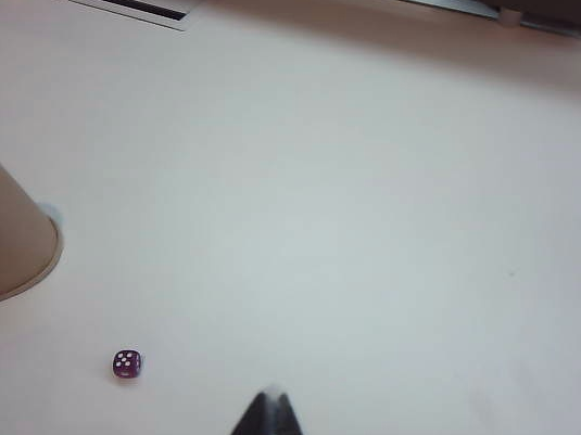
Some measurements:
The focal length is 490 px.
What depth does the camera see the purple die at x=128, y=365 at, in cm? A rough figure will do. Somewhere near 28 cm.
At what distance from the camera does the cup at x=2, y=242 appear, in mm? Estimated at 301 mm.
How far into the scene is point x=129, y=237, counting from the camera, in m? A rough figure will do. Point x=129, y=237 sits about 0.35 m away.
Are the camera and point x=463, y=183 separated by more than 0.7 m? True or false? False.
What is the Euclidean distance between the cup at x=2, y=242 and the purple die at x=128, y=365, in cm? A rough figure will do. Somewhere around 11 cm.
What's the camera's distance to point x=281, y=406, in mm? Somewhere near 276 mm.
